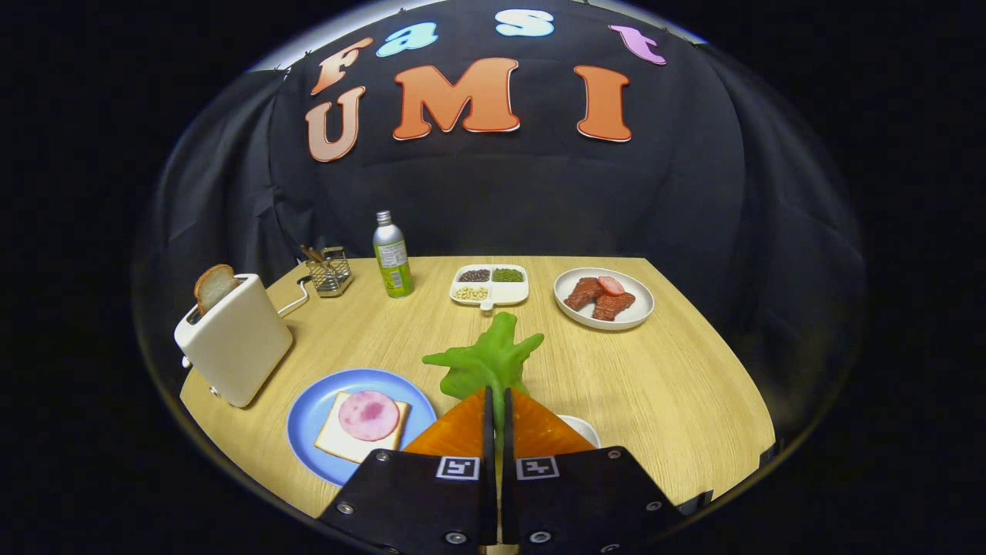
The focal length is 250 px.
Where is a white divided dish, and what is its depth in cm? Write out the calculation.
Position in the image: (491, 284)
Endpoints: (450, 288), (529, 286)
Size in pixels = √((529 − 450)² + (288 − 286)²) = 79 px
Physical size ≈ 16.3 cm
Depth = focal length × physical size / size in pixels = 250 × 16.3 / 79 = 51.6 cm
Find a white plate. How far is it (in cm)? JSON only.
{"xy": [636, 307], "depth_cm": 43.8}
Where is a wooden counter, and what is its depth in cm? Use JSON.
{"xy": [678, 378], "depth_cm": 28.0}
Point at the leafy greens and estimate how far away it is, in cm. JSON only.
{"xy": [487, 361], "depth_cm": 16.0}
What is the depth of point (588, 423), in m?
0.242
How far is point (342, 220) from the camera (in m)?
0.791
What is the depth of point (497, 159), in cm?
59.7
